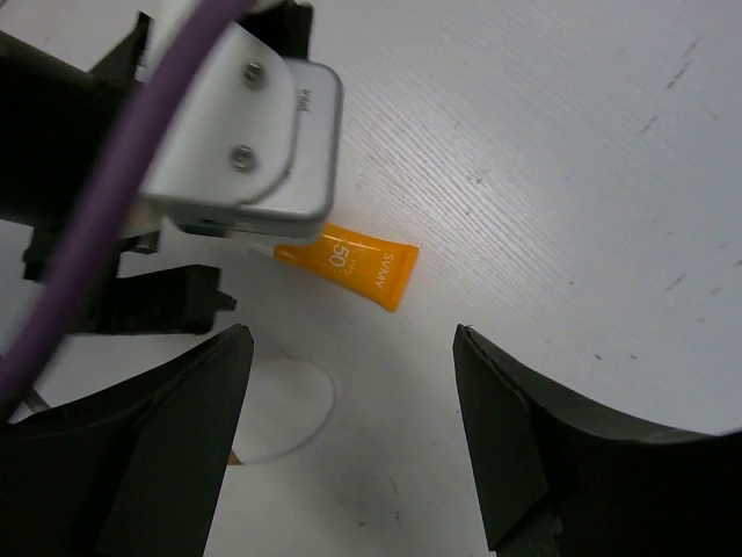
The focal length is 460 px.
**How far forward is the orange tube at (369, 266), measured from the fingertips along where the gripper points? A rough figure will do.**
About 12cm, forward only.

